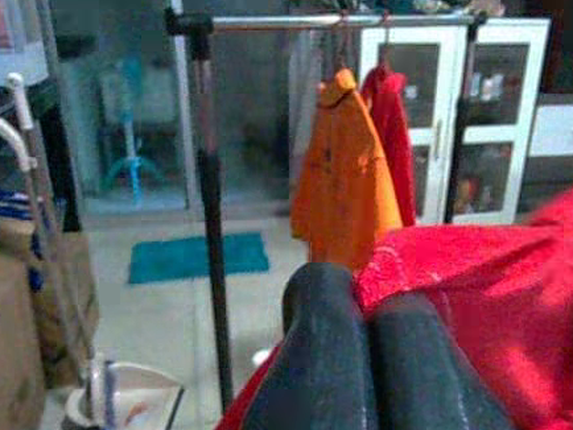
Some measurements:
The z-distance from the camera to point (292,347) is 70 mm.
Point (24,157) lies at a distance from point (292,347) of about 1019 mm.
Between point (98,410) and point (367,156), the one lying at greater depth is point (98,410).
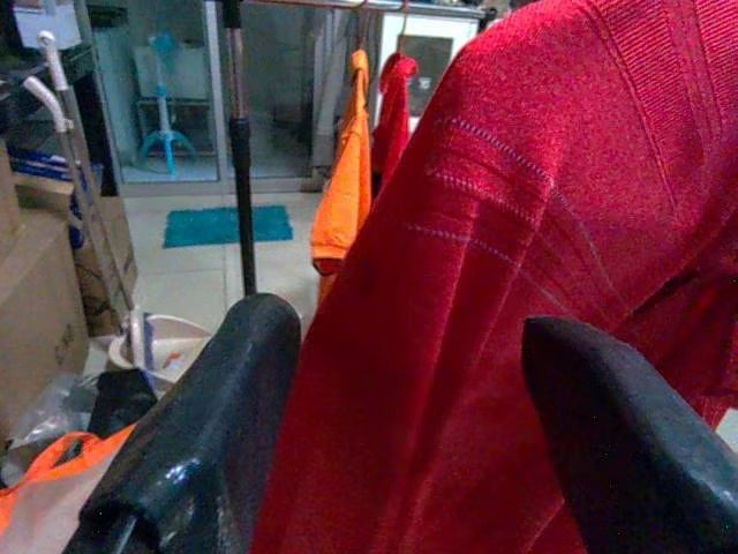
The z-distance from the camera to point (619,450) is 66 mm.
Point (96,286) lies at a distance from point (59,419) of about 346 mm.
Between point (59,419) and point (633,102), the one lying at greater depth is point (59,419).
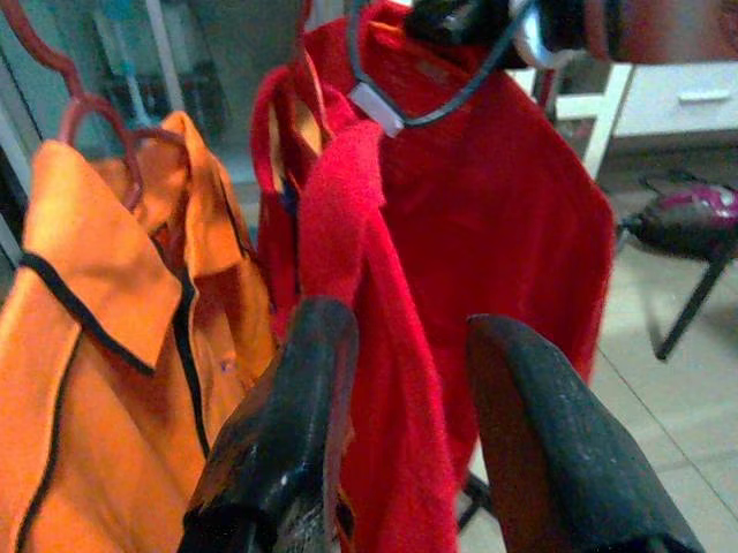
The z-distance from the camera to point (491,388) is 85 mm.
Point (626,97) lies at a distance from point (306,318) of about 1311 mm.
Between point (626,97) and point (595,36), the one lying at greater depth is point (626,97).
